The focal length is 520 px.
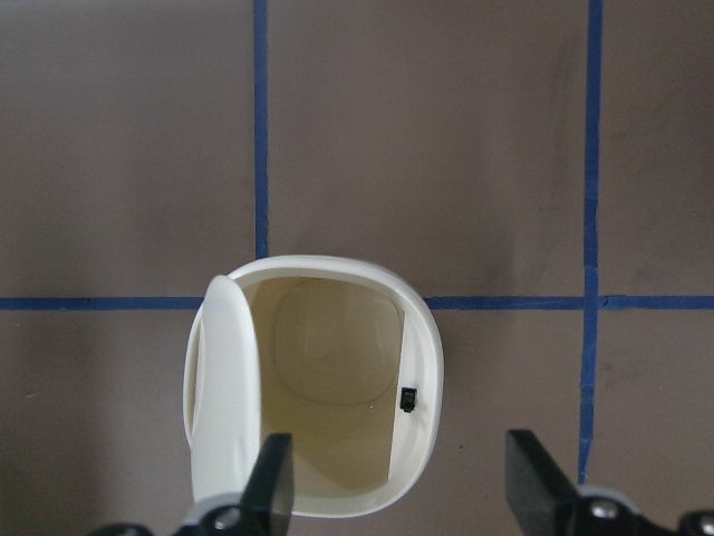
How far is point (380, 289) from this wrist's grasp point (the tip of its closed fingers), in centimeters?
10.4

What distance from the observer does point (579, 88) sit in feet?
1.20

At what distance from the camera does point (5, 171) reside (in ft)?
1.29

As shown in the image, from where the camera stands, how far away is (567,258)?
37.3 centimetres

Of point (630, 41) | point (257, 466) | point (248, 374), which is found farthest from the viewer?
point (630, 41)

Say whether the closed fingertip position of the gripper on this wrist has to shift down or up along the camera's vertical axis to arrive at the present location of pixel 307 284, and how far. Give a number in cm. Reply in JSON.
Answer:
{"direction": "up", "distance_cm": 4.5}

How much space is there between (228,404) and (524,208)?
0.25m

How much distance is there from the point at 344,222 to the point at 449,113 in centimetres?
10.9

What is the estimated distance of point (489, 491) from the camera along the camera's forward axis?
38.8 centimetres

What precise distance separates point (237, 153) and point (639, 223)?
297 mm

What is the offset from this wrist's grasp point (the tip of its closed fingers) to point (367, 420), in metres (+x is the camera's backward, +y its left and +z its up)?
(-0.208, 0.008, -0.051)

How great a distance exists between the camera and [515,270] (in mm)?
376

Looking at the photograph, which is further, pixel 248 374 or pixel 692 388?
pixel 692 388

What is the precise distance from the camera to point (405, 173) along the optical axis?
0.38 m

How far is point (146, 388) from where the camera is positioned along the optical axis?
400mm

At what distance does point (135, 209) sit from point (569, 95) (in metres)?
0.33

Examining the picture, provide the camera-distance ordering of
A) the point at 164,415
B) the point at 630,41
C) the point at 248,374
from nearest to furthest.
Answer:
the point at 248,374, the point at 630,41, the point at 164,415

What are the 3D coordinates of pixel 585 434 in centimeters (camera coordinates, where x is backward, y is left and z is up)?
(-38.1, -16.4, -12.6)

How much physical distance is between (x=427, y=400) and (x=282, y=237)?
7.12 inches

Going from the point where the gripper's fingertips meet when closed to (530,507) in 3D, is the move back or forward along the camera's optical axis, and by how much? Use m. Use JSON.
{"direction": "back", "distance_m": 0.027}

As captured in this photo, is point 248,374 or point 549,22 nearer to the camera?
point 248,374

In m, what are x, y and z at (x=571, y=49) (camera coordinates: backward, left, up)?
(-0.363, -0.147, 0.152)

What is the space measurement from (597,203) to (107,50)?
37.7 cm

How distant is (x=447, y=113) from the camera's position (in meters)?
0.37

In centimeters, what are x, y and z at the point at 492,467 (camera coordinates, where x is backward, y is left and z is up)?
(-38.7, -9.7, -15.2)

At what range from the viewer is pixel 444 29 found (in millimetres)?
368
